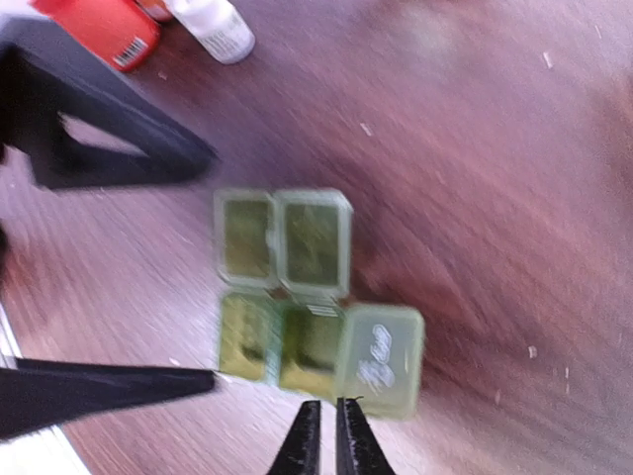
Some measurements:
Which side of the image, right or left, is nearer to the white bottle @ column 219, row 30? left
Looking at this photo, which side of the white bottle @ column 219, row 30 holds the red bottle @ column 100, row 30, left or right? left
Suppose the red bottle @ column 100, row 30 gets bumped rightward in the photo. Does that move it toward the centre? yes
